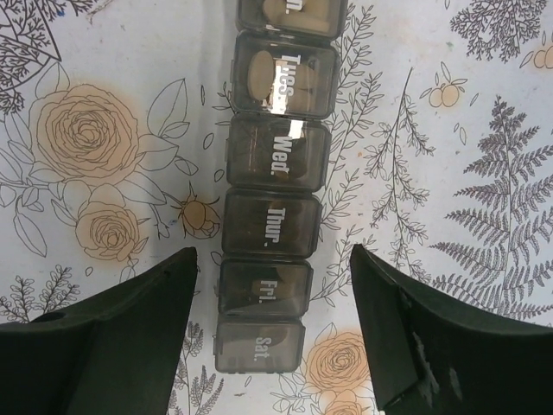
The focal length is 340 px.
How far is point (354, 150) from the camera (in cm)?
16.1
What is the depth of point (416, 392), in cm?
8.0
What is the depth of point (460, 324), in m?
0.067
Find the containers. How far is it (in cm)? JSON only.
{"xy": [270, 173], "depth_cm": 13.2}
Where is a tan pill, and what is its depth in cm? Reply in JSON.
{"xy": [259, 73], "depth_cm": 12.4}
